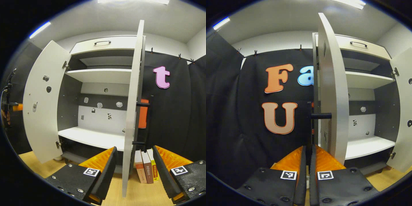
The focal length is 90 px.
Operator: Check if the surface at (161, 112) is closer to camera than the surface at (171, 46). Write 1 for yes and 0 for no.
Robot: 1
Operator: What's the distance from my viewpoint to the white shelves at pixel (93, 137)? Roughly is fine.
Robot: 45 centimeters
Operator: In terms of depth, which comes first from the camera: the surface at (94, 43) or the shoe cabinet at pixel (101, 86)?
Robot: the surface at (94, 43)
